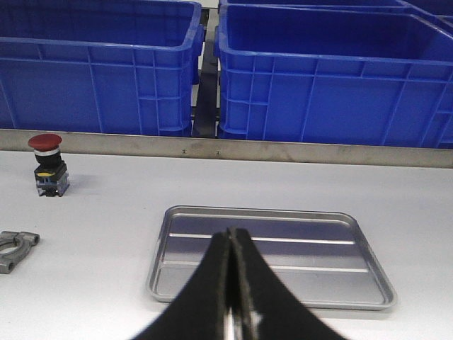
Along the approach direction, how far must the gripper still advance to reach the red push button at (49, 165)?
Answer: I'd say 12.5 inches.
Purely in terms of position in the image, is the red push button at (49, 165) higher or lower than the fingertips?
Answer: In the image, the red push button at (49, 165) appears higher than the fingertips.
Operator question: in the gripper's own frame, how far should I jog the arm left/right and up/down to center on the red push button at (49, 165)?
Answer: Move the gripper 9.0 inches to the left and 3.6 inches down.
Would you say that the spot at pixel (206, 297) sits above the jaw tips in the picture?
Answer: No.
